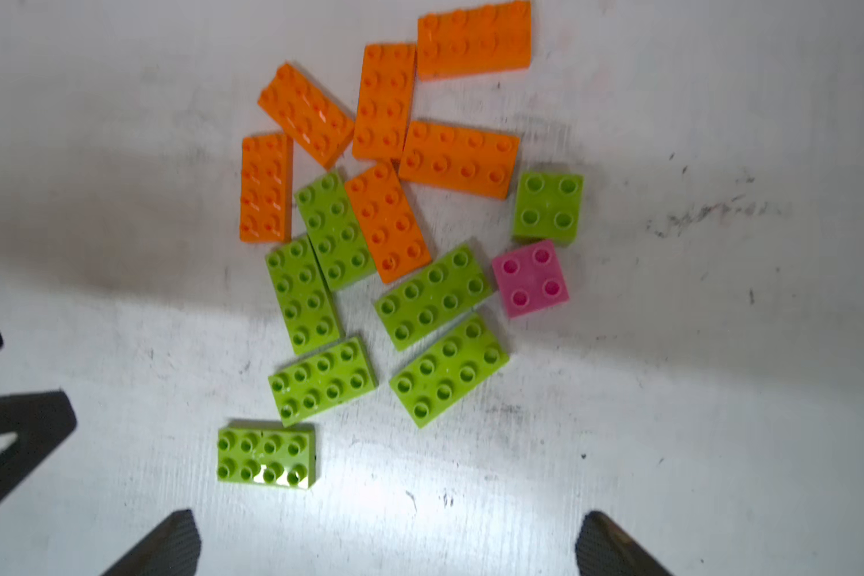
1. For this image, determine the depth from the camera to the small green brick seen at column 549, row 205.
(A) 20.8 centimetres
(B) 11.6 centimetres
A
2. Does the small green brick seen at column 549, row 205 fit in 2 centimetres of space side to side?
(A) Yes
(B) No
B
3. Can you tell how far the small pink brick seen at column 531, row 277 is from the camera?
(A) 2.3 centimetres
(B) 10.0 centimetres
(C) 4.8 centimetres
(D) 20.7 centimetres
D
